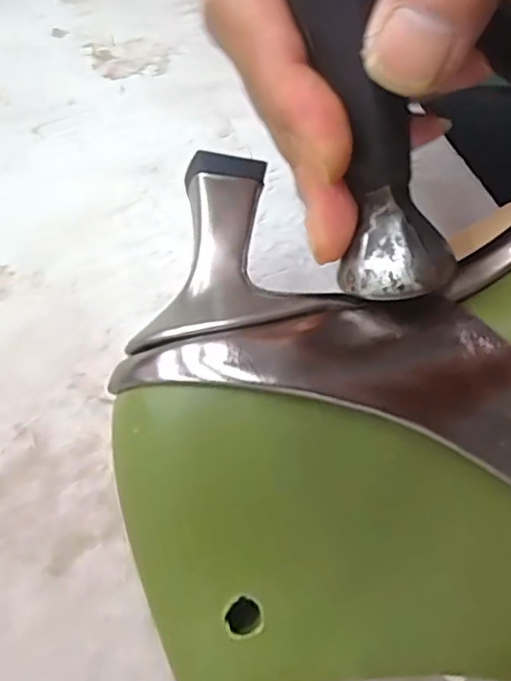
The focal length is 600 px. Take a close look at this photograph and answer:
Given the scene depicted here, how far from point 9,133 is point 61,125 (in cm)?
2.1

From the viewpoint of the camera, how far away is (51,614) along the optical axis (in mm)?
162

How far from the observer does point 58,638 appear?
0.525ft

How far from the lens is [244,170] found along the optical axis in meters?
0.164

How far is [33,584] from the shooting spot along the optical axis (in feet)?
0.540

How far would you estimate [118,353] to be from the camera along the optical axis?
195mm

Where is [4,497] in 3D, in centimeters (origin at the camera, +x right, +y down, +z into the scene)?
(-6.8, 3.9, 17.3)

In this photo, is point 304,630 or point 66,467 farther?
point 66,467

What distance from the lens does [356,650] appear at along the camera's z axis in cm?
14.2

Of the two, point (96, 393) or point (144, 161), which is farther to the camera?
point (144, 161)

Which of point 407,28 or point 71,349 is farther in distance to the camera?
point 71,349

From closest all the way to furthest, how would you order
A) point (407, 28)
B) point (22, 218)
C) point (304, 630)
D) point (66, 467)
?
point (407, 28) → point (304, 630) → point (66, 467) → point (22, 218)

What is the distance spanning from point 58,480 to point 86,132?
0.472 feet

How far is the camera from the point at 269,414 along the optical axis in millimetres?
137

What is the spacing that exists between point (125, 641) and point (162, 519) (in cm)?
4.0

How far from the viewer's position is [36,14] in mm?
281

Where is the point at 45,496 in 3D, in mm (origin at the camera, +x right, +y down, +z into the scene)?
(-57, 39, 174)

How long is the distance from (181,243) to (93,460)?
8.1 cm

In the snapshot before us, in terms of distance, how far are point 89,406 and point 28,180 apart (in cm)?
9.9

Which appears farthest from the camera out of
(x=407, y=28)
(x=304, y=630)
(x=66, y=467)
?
(x=66, y=467)

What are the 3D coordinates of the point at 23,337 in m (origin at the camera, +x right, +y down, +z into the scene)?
(-0.075, -0.003, 0.196)

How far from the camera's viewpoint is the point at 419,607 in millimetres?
143

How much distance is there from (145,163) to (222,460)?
14.2cm
